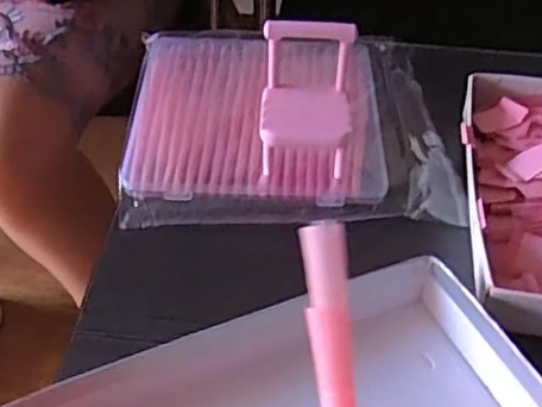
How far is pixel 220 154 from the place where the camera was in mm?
568

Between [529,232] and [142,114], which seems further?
[142,114]

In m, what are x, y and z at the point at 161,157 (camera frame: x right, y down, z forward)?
(-0.086, -0.036, 0.558)

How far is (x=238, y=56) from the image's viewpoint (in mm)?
650

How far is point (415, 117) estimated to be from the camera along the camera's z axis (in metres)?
0.587

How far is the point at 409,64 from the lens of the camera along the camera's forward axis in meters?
0.647

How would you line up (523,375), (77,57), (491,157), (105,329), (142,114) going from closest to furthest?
(523,375) → (105,329) → (491,157) → (142,114) → (77,57)

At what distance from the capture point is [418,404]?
0.416 metres

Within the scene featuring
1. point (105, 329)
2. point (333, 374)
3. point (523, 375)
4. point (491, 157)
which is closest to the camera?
point (333, 374)

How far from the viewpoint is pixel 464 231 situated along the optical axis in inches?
19.95

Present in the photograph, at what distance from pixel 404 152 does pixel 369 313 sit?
0.156 metres

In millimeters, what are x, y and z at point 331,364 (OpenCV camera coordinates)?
(19, 51, 227)

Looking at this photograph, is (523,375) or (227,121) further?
(227,121)

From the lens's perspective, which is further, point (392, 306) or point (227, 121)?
point (227, 121)

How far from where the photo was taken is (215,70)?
2.090 ft

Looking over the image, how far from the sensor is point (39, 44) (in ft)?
2.142

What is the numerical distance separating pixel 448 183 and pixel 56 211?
1.188 ft

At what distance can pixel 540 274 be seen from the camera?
0.458m

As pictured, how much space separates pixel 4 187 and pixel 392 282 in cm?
37.0

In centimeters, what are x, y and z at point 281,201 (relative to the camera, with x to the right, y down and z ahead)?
(0.8, -0.1, 53.2)

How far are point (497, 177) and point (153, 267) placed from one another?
255mm

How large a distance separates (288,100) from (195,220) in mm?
113

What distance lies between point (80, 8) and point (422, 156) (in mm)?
371
